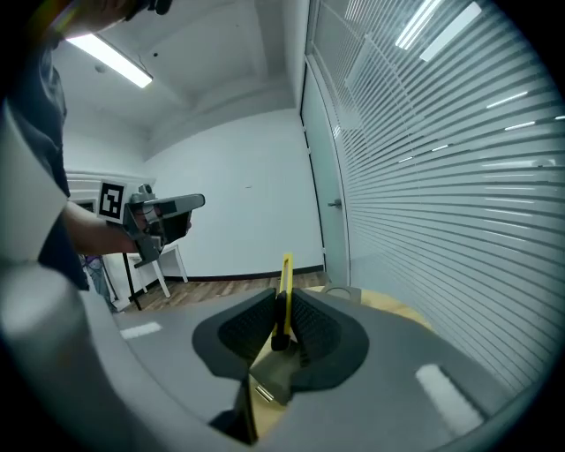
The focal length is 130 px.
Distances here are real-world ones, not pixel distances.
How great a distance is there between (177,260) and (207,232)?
3.094ft

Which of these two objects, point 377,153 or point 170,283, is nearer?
point 377,153

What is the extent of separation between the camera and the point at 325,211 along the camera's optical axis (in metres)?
1.450

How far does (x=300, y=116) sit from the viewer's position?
5.238ft

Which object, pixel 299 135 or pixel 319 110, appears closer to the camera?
pixel 319 110

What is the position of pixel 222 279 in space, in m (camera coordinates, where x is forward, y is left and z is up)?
(2.080, 1.052, -0.970)

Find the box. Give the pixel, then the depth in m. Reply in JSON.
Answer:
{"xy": [341, 291], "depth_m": 0.369}

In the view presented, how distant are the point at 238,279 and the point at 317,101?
8.189ft

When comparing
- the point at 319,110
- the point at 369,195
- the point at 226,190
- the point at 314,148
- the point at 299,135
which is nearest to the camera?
the point at 369,195

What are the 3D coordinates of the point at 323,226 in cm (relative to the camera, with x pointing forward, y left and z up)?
(168.3, -52.2, -4.3)

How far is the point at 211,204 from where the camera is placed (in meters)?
1.926

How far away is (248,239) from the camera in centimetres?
195.0

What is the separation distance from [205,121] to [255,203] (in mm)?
1792

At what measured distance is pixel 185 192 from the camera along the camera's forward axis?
1946 mm

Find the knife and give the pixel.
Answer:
(286, 275)

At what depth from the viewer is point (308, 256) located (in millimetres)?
1896

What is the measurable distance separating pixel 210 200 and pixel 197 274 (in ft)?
4.578

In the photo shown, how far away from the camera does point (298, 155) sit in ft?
5.576

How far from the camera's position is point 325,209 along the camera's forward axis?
1438 mm
